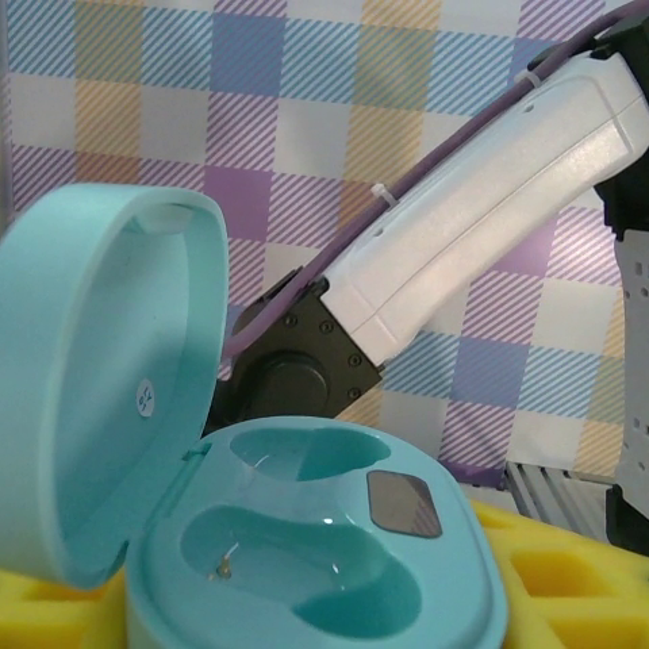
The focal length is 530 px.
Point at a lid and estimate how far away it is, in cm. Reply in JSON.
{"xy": [53, 348], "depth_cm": 5.8}
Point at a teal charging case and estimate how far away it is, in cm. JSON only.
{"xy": [306, 533], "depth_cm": 7.8}
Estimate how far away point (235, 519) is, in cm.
8.0
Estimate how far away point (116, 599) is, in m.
0.068
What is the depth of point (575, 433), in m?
0.692
